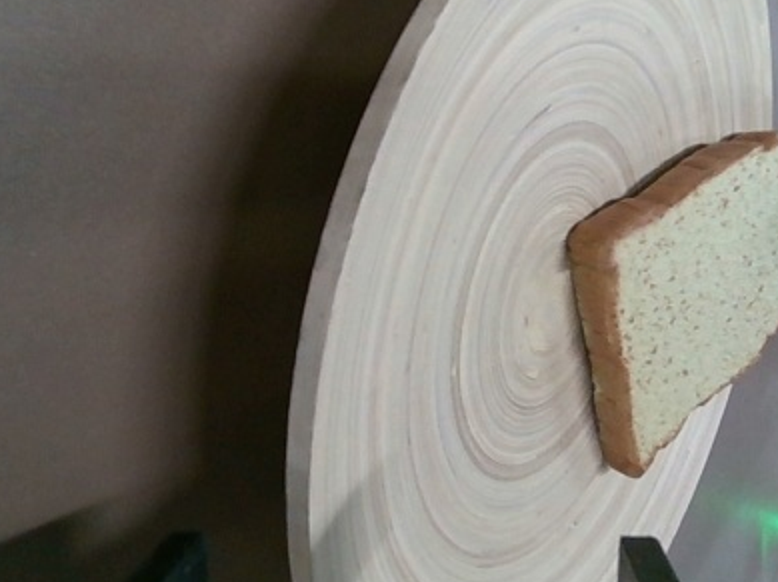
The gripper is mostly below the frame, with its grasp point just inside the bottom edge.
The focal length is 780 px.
**Question:** Would a 20 cm advance of the TCP along its approach vector fall short of the stiff wooden plate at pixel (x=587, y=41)?
**Answer:** No

**Question:** From the fingertips, how would one move along the gripper's axes to arrive at the bread at pixel (x=689, y=265)?
**Answer:** Right: 10 cm, then up: 5 cm, then forward: 15 cm

**Question:** What lateral offset do the fingertips have to make up to be aligned with the stiff wooden plate?
**Answer:** Right: 5 cm

